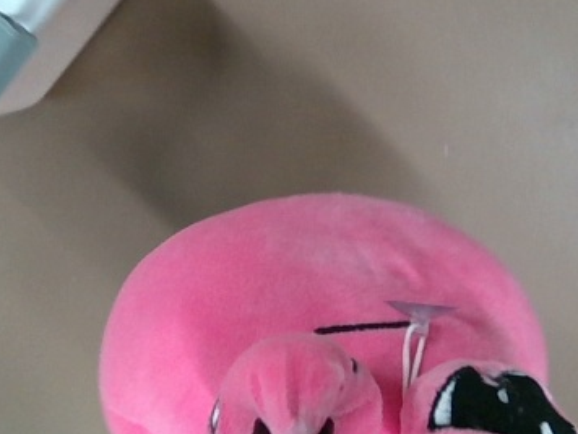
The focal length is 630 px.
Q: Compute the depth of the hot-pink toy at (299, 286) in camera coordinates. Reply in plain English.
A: Looks like 193 mm.
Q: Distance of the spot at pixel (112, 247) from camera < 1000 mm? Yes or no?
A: Yes.
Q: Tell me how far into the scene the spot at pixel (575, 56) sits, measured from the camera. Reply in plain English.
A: 462 mm or so.
